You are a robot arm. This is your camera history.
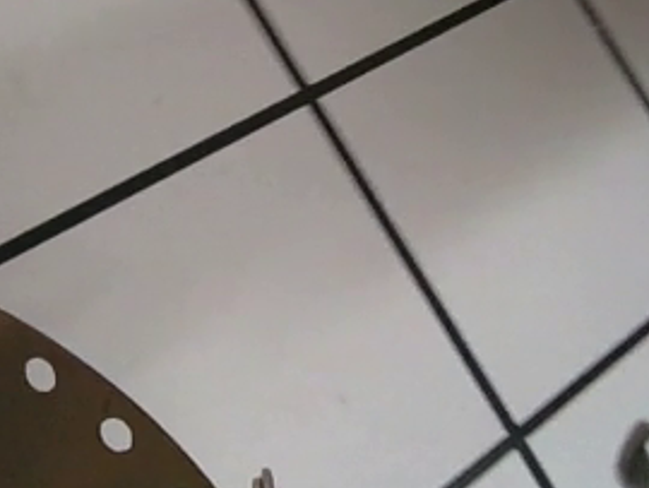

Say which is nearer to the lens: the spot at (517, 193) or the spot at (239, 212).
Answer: spot at (239, 212)
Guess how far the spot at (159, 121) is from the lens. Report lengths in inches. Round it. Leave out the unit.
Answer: 9
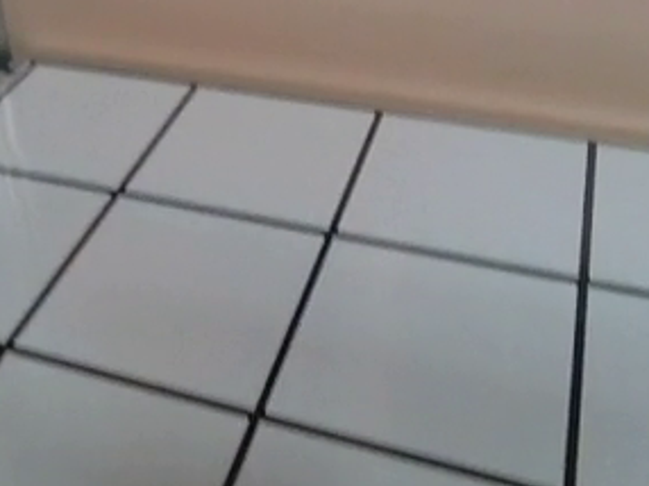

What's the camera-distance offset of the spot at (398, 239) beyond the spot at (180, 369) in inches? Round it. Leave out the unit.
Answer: 2
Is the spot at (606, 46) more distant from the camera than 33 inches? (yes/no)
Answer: No.
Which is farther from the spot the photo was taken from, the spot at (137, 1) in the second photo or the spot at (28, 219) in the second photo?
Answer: spot at (137, 1) in the second photo
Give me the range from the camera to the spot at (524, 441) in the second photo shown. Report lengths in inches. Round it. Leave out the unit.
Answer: 12
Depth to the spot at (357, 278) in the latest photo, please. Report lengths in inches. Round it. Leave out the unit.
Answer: 14
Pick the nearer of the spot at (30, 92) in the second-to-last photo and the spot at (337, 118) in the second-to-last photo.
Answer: spot at (30, 92) in the second-to-last photo
